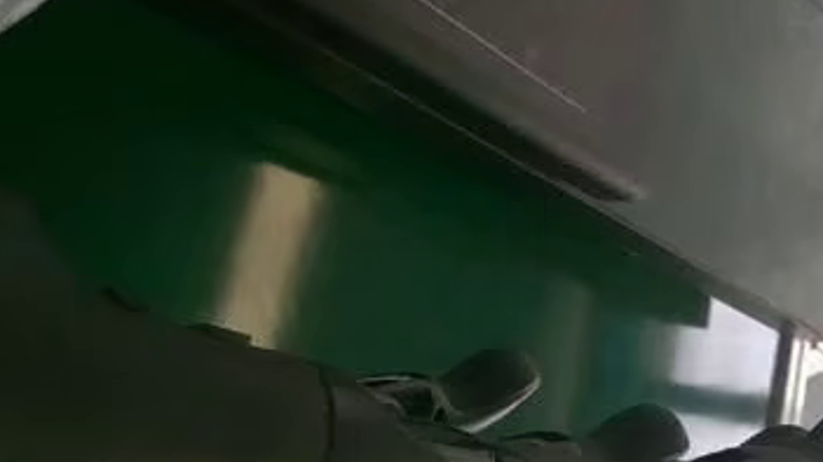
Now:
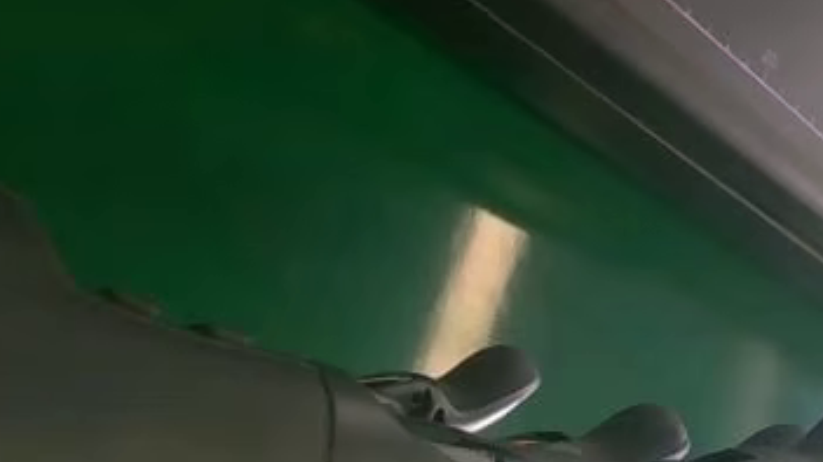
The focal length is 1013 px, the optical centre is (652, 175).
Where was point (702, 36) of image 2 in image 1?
out of view
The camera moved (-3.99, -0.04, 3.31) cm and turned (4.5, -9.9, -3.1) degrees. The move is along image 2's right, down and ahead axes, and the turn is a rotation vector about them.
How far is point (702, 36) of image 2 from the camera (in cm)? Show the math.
Match in image 1: out of view, so can't triangulate
Depth: about 27.4 cm
